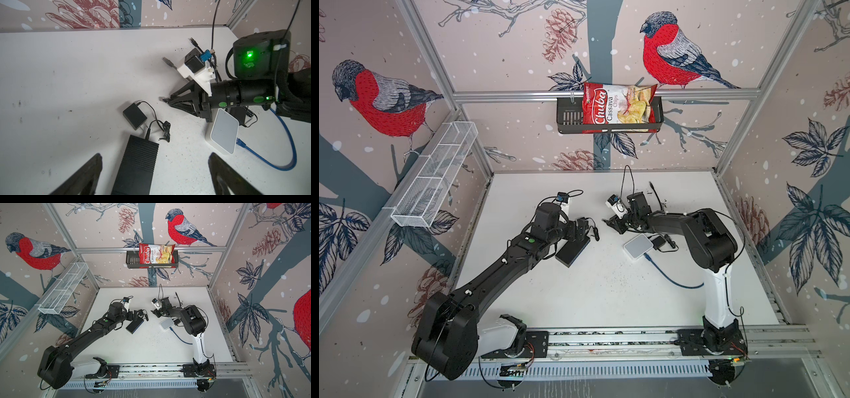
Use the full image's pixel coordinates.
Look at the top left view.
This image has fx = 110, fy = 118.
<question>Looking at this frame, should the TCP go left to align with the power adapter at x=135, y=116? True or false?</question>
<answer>True</answer>
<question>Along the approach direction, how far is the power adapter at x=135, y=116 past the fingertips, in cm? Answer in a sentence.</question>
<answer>Moving straight along its axis, the tool tip reaches the level of the power adapter at x=135, y=116 after 14.3 cm.</answer>
